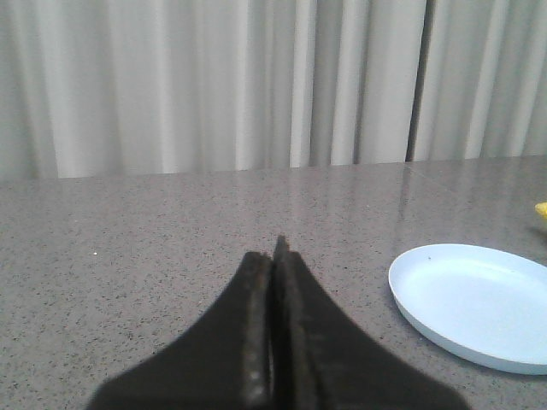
The spot at (69, 253) is less than 36 cm from camera, true?
no
Do you think the spot at (69, 131) or the spot at (48, 306) is closer to the camera?
the spot at (48, 306)
Please report the distance between the lens and the spot at (16, 199). (Unit: centimeters)
64.1 cm
How far does the spot at (392, 20) lie from the point of view of this shot (centimeters)?
76.6 cm
Depth reading at the spot at (322, 125) (centimeters)?
81.5 cm
How far is the spot at (529, 251) from me, looking through this camera (centimeters)?
50.6 cm
